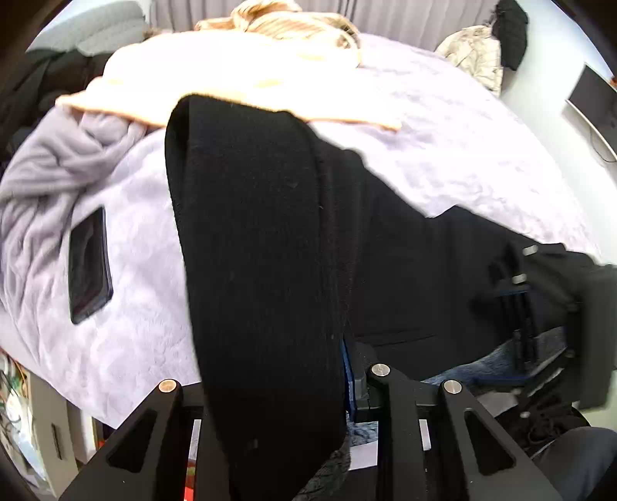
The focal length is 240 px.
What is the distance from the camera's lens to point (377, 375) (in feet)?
0.25

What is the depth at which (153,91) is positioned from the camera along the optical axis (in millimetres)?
252

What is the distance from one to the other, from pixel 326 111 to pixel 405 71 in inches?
18.76

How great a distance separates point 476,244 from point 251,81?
0.44 meters

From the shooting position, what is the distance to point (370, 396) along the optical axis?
0.07m

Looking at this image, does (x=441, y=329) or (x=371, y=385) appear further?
(x=441, y=329)

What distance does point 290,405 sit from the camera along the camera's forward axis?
0.06 metres

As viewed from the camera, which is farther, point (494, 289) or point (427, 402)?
point (494, 289)

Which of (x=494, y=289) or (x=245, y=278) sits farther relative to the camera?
(x=494, y=289)

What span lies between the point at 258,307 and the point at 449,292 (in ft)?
0.68

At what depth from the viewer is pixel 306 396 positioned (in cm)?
6.4

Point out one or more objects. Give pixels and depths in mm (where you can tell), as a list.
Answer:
- phone [90, 266]
- purple bed [444, 154]: 310 mm
- black pants [262, 251]: 63 mm

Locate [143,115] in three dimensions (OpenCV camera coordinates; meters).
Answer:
(-0.260, -0.230, 0.250)

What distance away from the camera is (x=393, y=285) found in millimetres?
200

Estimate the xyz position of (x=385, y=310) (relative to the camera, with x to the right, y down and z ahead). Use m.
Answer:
(0.063, 0.039, 0.190)

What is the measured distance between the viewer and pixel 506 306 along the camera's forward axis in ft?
0.62

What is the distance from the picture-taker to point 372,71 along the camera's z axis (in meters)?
0.44

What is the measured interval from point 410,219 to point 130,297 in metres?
0.29
